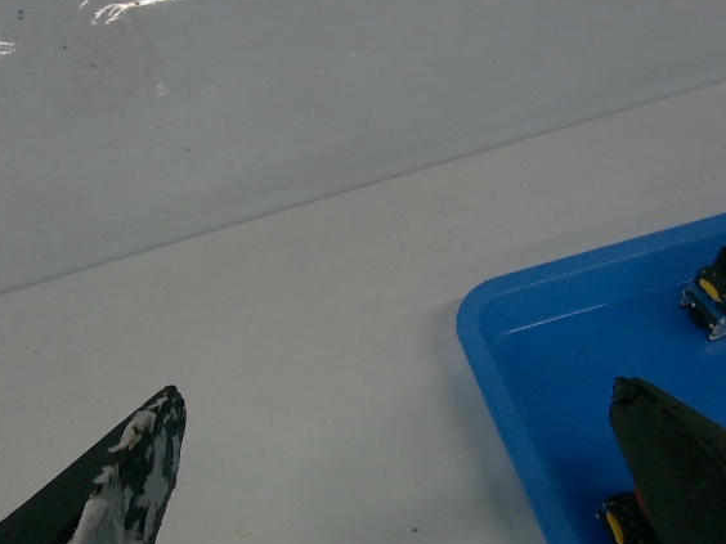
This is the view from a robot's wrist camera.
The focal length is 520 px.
Seen from the camera, the spot at pixel (420, 135) lies at a depth of 46 cm.
Seen from the camera, the spot at pixel (233, 524) lies at a depth of 28 cm.
Seen from the camera, the spot at pixel (626, 55) lies at a depth of 46 cm.
Seen from the camera, the spot at pixel (218, 398) lies at a depth of 33 cm.
Seen from the camera, the spot at pixel (129, 49) lies at a depth of 37 cm.
Seen from the camera, the spot at pixel (110, 142) lies at a depth of 40 cm.
By my estimate, the spot at pixel (588, 167) is 42 cm from the camera.
